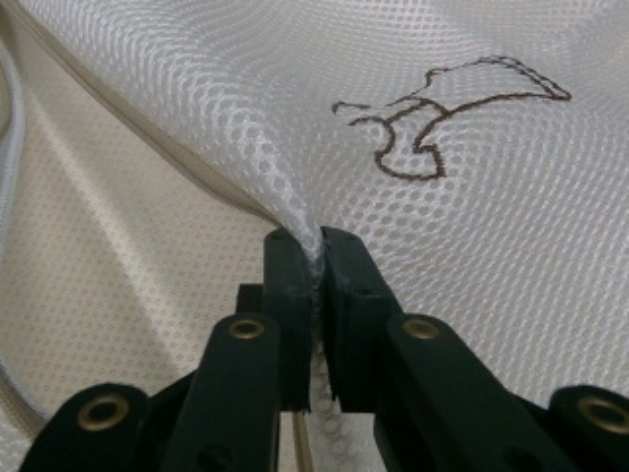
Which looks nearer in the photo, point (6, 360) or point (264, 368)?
point (264, 368)

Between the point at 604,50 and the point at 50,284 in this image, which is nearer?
the point at 50,284

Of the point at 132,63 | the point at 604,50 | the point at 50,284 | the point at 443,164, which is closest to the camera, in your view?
the point at 132,63

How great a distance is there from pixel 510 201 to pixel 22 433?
7.08 inches

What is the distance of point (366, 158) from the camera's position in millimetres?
171

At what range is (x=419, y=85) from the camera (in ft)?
0.640

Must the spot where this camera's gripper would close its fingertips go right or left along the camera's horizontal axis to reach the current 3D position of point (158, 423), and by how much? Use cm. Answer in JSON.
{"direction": "left", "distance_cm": 2.1}

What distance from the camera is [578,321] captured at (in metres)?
0.154

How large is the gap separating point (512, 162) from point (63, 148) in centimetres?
18.2

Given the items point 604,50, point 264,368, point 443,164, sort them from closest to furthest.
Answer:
point 264,368
point 443,164
point 604,50

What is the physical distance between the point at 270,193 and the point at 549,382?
113 mm

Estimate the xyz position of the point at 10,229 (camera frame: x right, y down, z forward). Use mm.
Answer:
(-117, -3, 154)

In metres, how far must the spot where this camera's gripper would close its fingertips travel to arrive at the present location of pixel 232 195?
0.047

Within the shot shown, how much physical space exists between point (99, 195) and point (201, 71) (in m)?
0.080

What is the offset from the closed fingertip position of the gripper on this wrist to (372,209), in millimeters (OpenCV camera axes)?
(23, -16, 47)

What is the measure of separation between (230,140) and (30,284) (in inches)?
4.02

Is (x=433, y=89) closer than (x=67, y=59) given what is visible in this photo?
No

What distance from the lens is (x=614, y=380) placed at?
5.78 inches

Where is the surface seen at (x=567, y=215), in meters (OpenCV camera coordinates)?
(0.096, -0.008, 0.173)

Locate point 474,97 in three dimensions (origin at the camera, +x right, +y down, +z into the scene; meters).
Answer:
(0.069, -0.060, 0.192)

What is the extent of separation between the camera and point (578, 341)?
15.2 cm

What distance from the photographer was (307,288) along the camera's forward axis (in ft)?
0.268

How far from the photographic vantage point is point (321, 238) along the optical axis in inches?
4.01

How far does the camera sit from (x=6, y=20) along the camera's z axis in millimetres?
179

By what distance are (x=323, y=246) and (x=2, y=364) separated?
10.8 cm

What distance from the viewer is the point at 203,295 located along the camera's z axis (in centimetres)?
14.5

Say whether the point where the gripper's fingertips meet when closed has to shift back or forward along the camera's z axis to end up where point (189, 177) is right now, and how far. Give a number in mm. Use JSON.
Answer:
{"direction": "forward", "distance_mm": 46}
